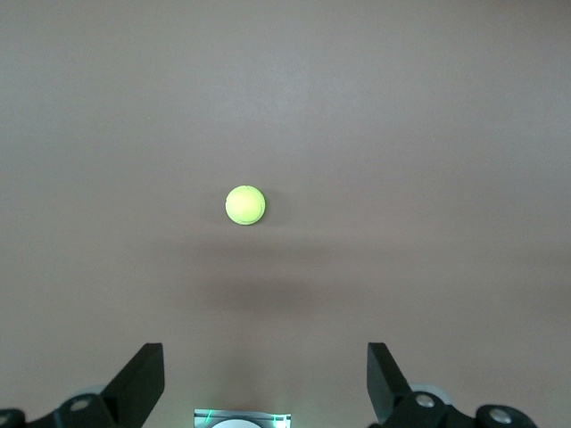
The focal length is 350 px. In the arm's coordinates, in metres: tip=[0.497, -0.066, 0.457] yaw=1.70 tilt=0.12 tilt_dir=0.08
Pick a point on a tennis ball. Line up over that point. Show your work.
Tennis ball: pixel (244, 201)
Going straight down, the gripper lands at: (283, 199)
Error right in the picture ≈ -0.062 m
Error up in the picture ≈ 0.007 m
Picture right, in the arm's axes = (cos(yaw), sin(yaw)) = (cos(1.70), sin(1.70)) = (-0.129, 0.992)
Picture up, in the arm's axes = (-sin(yaw), cos(yaw)) = (-0.992, -0.129)
Move = error right × picture right + error up × picture up = -0.062 × (-0.129, 0.992) + 0.007 × (-0.992, -0.129) = (0.001, -0.062) m
Goal = tip + move = (0.497, -0.066) + (0.001, -0.062) = (0.498, -0.128) m
Length of the move = √(0.001² + (-0.062)²) = 0.062 m
Lined up before moving (within 0.02 m)? 0.062 ≥ 0.02, so no
